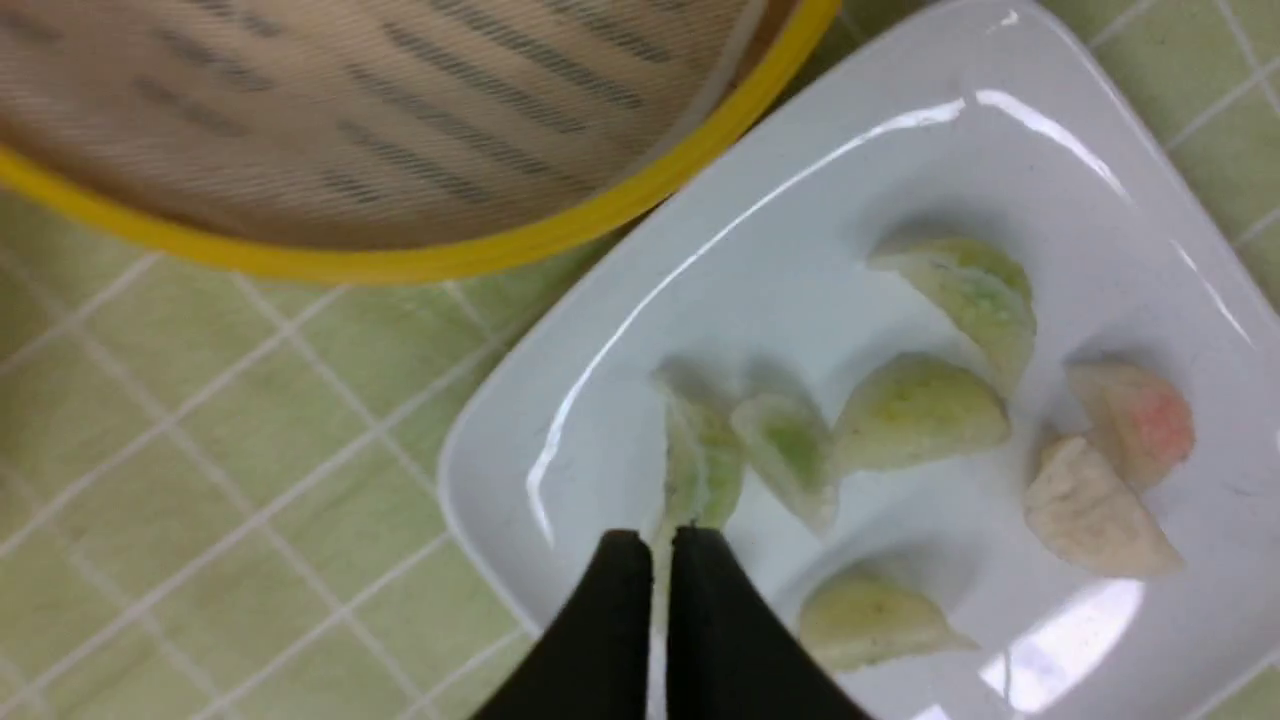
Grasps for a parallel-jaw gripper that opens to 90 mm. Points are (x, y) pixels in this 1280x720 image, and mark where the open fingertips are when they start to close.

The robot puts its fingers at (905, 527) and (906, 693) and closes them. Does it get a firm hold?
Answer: Yes

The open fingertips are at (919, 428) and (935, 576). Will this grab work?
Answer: No

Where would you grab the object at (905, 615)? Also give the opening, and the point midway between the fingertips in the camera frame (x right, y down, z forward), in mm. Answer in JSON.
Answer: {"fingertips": [[876, 539], [894, 682]], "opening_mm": 48, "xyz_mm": [76, 76, 287]}

